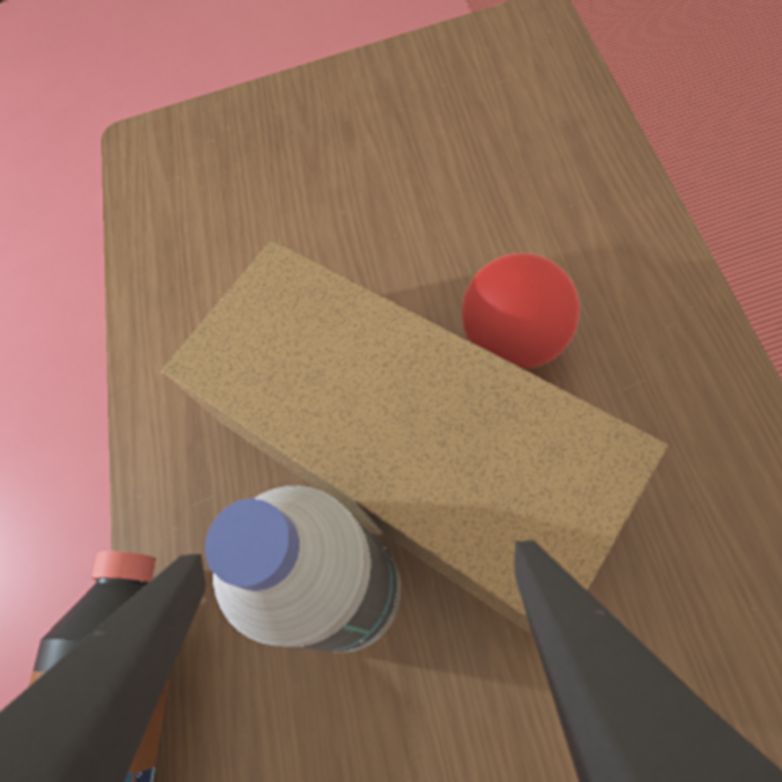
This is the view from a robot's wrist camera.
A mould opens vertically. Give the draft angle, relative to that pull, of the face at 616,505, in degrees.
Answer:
90
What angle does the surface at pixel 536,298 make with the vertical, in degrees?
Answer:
67
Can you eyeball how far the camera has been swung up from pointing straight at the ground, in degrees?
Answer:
26
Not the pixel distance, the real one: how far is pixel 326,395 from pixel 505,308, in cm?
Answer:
11
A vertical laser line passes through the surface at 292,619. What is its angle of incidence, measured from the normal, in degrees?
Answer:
57
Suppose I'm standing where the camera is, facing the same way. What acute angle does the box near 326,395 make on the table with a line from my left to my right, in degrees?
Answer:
35
